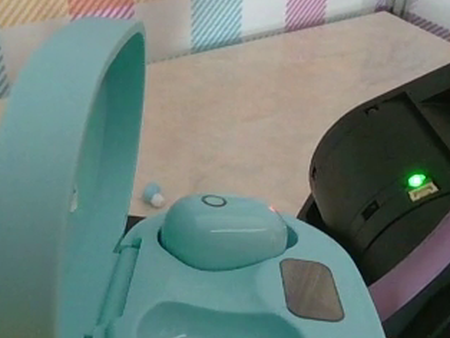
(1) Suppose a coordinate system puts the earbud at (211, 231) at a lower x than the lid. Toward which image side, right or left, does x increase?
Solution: Left
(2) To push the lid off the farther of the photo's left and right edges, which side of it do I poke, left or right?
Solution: Left
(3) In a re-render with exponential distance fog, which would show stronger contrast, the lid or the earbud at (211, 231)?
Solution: The lid
